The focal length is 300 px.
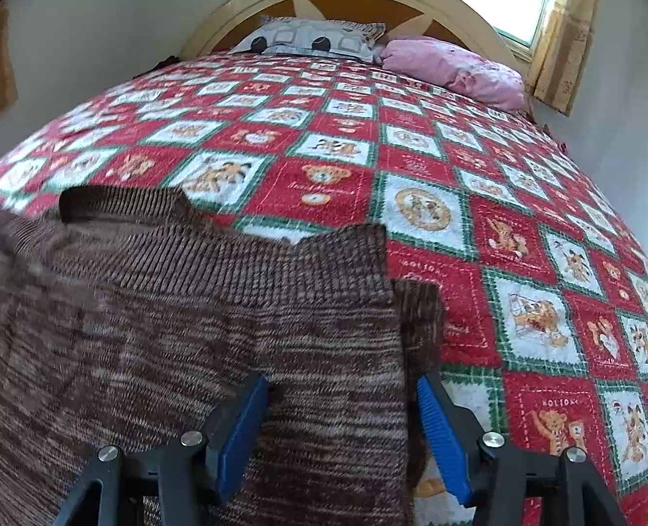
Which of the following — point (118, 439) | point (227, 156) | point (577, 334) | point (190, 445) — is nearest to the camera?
point (190, 445)

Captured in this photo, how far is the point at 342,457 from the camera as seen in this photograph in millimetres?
91

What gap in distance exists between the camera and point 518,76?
842 millimetres

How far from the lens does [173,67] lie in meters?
0.796

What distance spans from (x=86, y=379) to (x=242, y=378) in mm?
84

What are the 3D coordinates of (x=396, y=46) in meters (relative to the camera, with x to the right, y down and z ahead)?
(0.262, -0.858, 0.930)

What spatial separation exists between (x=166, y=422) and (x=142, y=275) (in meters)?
0.088

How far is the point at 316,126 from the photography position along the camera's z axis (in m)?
0.367

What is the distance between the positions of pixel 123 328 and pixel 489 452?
0.161 metres

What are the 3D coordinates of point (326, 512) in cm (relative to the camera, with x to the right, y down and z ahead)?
(0.0, 8.3, 7.5)

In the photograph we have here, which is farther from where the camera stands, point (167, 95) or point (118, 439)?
point (167, 95)

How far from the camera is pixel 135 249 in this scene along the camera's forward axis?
0.165 metres

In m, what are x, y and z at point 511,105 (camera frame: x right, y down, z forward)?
(0.663, -0.605, 0.841)

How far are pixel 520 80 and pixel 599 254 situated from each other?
0.987 m

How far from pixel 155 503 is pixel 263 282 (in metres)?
0.113

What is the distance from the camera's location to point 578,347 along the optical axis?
161mm

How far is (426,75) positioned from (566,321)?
1028mm

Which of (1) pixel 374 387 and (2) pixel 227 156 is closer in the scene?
(1) pixel 374 387

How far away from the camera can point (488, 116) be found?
69.3cm

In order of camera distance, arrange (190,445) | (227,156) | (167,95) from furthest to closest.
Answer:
(167,95) → (227,156) → (190,445)

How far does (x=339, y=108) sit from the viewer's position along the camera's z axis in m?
0.447

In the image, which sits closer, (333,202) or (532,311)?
(532,311)

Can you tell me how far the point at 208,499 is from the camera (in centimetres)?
5.2
